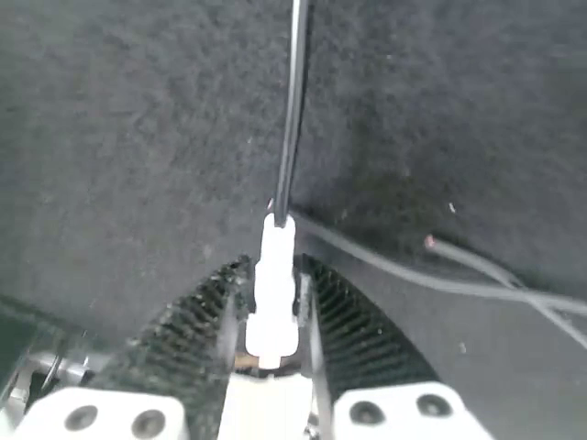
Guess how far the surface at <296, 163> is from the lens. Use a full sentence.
The surface at <296, 163> has a depth from the camera of 4.7 inches.
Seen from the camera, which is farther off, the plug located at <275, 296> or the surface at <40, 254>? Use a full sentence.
In terms of distance to the camera, between the plug located at <275, 296> and the surface at <40, 254> the larger belongs to the surface at <40, 254>.
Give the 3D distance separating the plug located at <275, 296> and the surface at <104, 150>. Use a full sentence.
distance from the plug located at <275, 296> to the surface at <104, 150> is roughly 2.6 inches
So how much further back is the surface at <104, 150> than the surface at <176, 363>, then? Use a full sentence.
Behind the surface at <176, 363>, at a greater camera distance, sits the surface at <104, 150>, by 1.4 inches.
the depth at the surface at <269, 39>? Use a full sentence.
The scene depth at the surface at <269, 39> is 3.8 inches.
